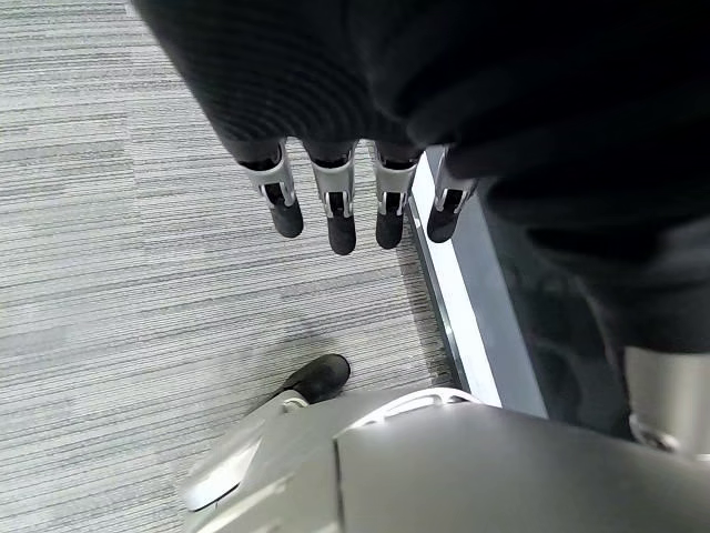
(1) What is the depth value of pixel (95, 212)?
Solution: I'd say 530 millimetres.
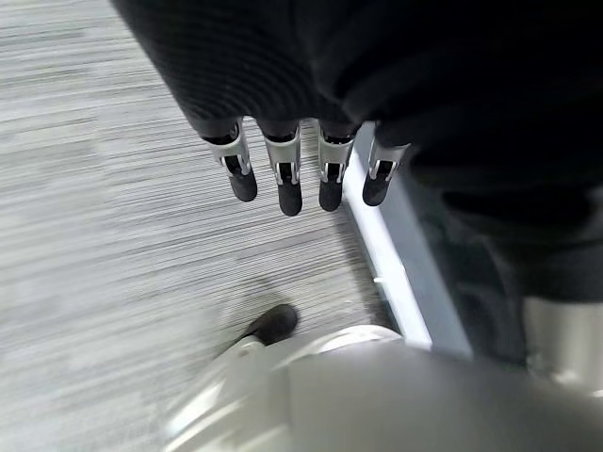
(2) What is the depth value of pixel (41, 387)?
Solution: I'd say 467 millimetres.
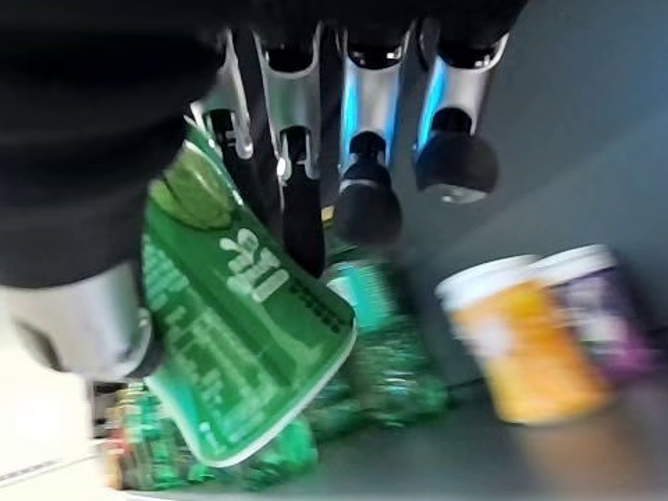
(3) What is the depth value of pixel (313, 216)?
Solution: I'd say 139 millimetres.
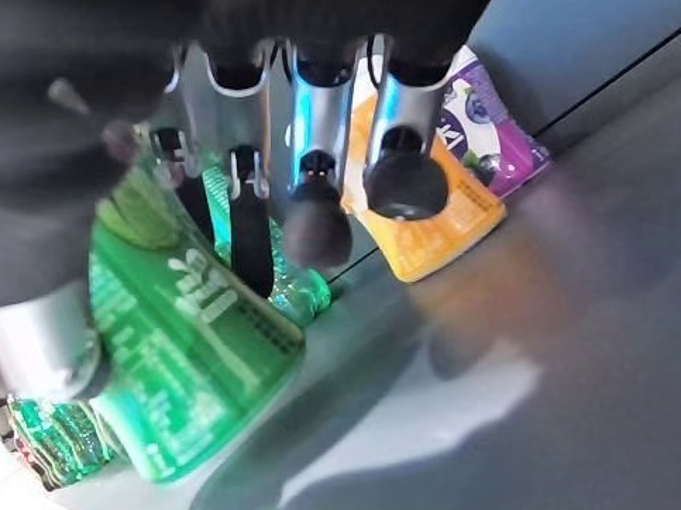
(4) What is the depth value of pixel (578, 392)?
Solution: I'd say 97 millimetres.
